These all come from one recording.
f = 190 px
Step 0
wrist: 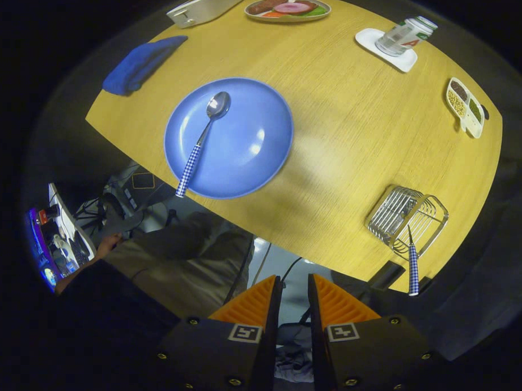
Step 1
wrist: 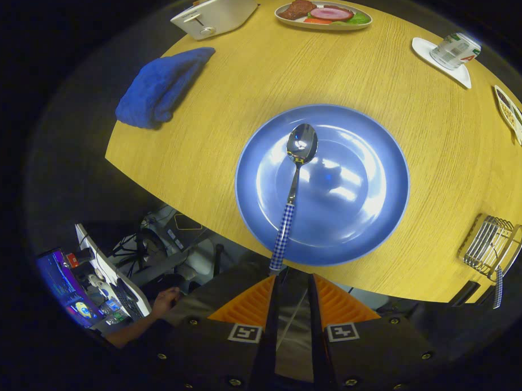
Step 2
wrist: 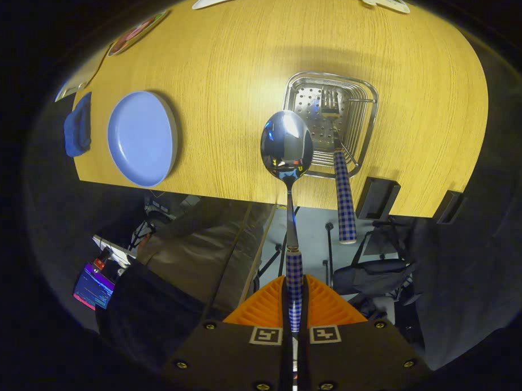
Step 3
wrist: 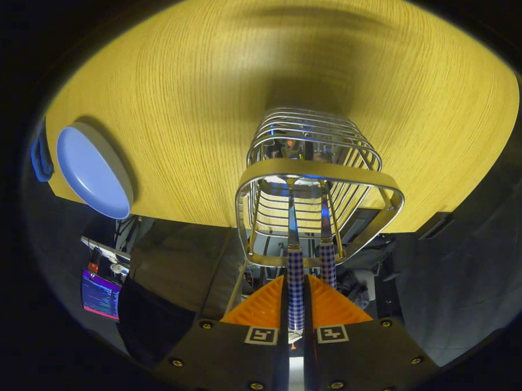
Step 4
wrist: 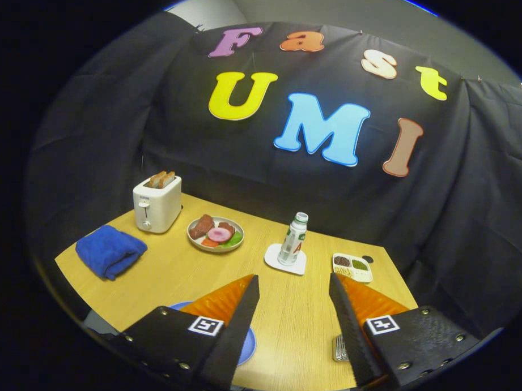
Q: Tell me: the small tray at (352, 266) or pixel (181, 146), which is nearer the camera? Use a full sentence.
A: Of the small tray at (352, 266) and pixel (181, 146), the one in front from the camera's view is the small tray at (352, 266).
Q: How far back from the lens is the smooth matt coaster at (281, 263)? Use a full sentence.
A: The smooth matt coaster at (281, 263) sits 55.7 cm from the camera.
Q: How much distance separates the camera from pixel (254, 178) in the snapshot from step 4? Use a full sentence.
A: The range from the camera to pixel (254, 178) in the snapshot from step 4 is 81.2 cm.
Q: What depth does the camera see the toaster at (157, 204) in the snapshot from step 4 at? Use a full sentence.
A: In camera coordinates, the toaster at (157, 204) in the snapshot from step 4 has a depth of 53.6 cm.
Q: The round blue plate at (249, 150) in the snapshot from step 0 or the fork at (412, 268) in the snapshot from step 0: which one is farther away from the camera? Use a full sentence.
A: Of the round blue plate at (249, 150) in the snapshot from step 0 and the fork at (412, 268) in the snapshot from step 0, the one with the larger depth is the round blue plate.
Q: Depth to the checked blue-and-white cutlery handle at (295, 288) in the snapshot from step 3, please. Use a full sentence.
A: The distance between the camera and the checked blue-and-white cutlery handle at (295, 288) in the snapshot from step 3 comes out to 10.7 cm.
